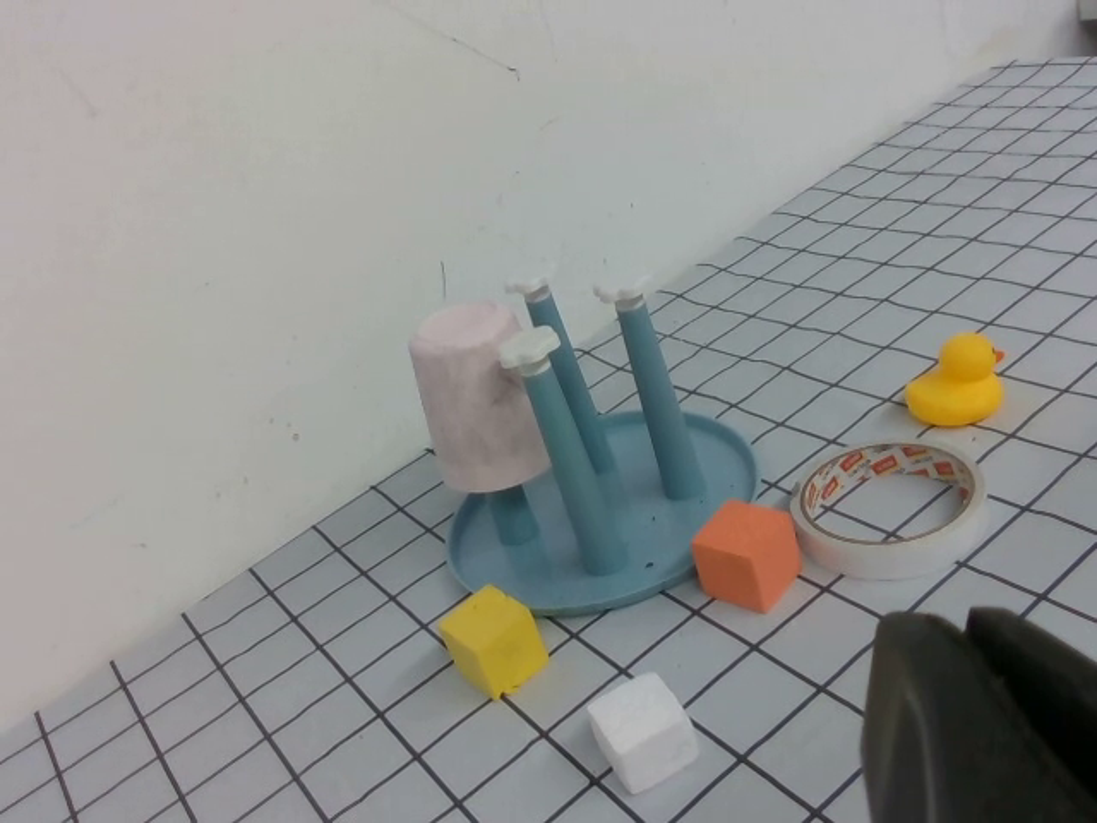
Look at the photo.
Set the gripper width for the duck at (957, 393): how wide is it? 0.052 m
